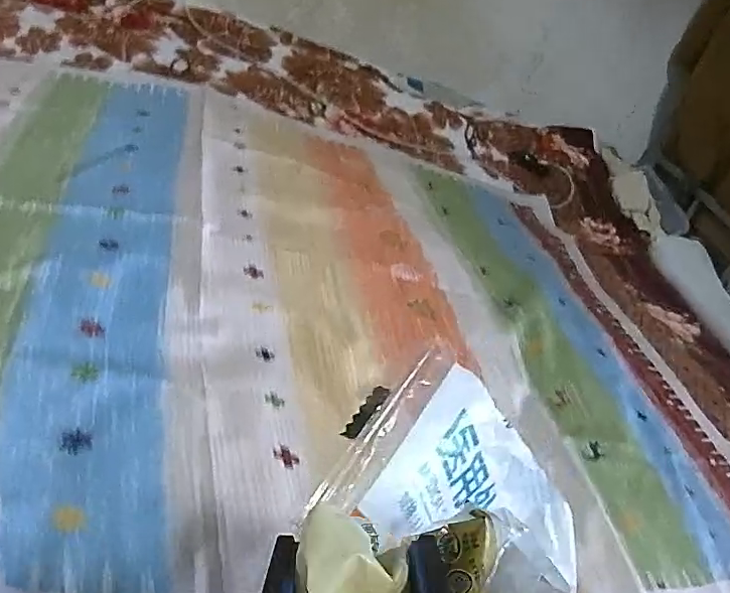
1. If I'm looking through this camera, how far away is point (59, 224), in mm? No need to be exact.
535 mm
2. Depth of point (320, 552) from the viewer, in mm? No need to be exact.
112 mm
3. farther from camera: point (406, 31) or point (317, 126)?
point (406, 31)
